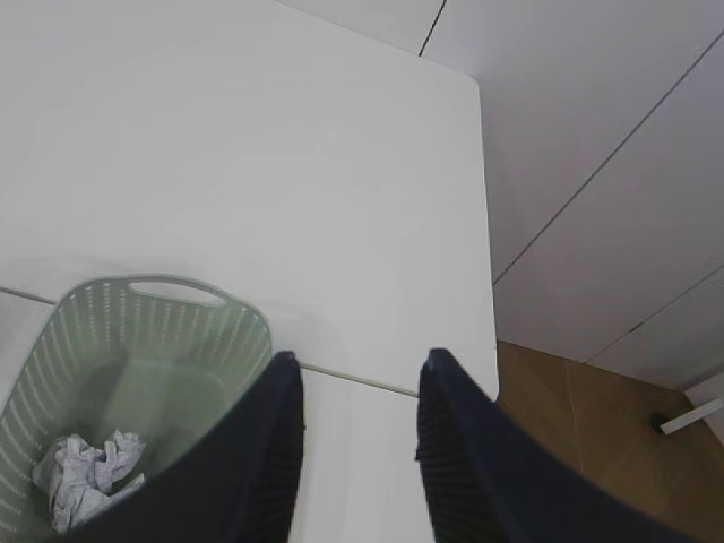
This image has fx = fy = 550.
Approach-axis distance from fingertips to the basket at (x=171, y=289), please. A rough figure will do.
27 cm
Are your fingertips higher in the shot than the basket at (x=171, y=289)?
No
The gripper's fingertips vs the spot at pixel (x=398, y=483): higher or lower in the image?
Higher
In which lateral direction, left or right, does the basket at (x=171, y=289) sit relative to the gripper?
Left
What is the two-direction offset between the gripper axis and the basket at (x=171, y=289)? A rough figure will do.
Left: 14 cm / down: 13 cm
